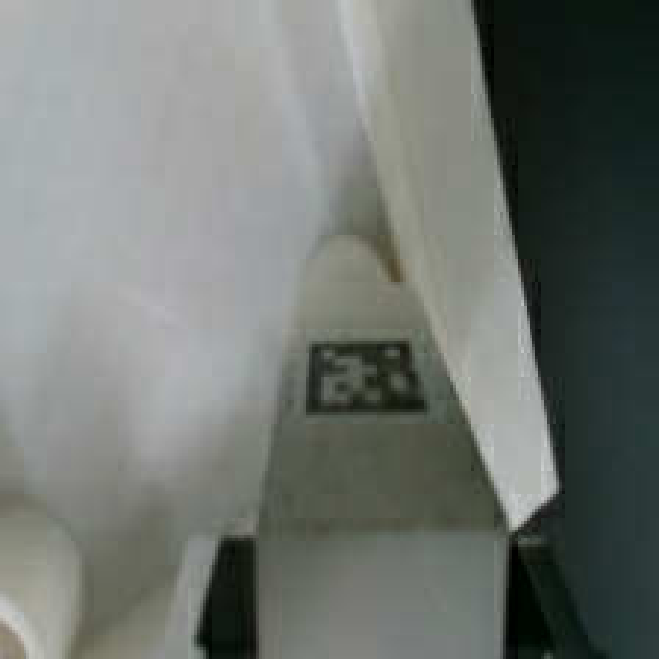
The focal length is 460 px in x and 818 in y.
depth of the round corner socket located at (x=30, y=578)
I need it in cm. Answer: approximately 13.8 centimeters
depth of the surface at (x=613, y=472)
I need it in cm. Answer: approximately 16.7 centimeters
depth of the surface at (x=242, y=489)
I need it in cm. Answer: approximately 15.2 centimeters
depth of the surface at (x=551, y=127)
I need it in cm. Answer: approximately 14.4 centimeters
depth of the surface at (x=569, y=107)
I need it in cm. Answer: approximately 14.3 centimeters
